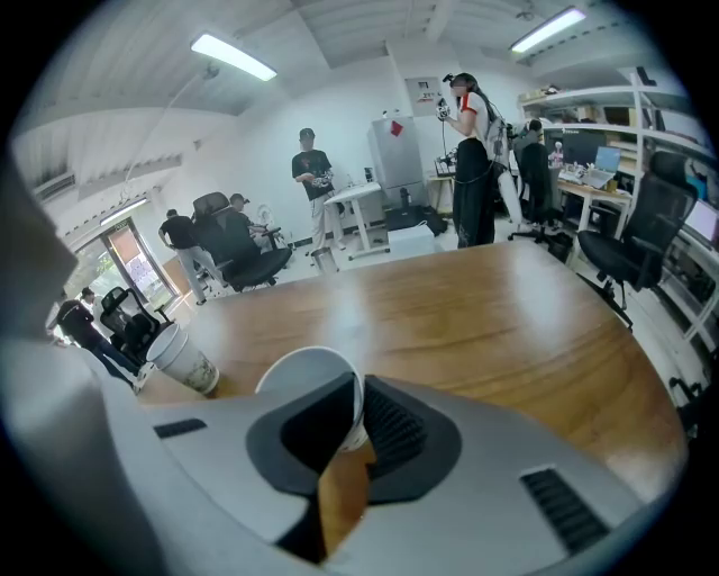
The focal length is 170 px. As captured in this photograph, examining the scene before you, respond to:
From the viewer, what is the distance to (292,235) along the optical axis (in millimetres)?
2912

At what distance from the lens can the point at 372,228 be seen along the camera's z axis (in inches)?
107.19

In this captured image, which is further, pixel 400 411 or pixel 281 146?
pixel 281 146

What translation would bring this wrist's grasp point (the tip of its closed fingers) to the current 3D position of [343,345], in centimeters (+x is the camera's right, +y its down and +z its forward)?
(-1.5, 2.9, 11.8)

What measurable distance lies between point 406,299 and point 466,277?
117 mm

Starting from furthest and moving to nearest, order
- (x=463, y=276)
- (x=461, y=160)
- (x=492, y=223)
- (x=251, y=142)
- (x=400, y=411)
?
(x=251, y=142), (x=492, y=223), (x=461, y=160), (x=463, y=276), (x=400, y=411)

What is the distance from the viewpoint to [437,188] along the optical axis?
2007mm

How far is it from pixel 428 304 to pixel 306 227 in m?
2.98

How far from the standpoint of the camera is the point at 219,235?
1192 mm

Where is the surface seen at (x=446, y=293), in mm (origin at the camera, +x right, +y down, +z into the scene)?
(137, 11, 251)

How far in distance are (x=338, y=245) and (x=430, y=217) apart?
1.32 meters

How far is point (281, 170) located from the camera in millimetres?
2285

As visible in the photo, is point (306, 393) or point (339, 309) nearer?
point (306, 393)

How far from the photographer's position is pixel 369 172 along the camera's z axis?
2267mm

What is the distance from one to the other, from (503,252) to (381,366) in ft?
1.10

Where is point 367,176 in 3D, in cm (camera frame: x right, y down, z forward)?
(12.7, -165.2, 229.3)

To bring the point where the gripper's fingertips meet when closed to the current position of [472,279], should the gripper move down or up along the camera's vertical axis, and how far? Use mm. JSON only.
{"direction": "up", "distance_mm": 64}

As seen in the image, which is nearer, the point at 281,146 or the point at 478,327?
the point at 478,327

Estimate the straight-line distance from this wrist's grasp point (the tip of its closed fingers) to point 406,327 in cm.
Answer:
13.4

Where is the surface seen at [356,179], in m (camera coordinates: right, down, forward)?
(-0.043, -1.622, 2.340)

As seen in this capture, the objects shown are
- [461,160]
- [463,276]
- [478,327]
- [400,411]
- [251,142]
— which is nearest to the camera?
[400,411]

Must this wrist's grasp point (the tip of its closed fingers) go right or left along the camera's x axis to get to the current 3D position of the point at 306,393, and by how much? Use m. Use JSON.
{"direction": "left", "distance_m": 0.019}

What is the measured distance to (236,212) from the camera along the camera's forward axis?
1359mm

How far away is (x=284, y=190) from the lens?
2470mm

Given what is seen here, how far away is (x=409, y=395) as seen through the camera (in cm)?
7.2

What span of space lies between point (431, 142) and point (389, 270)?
2550 millimetres

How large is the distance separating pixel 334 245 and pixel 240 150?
238.7 cm
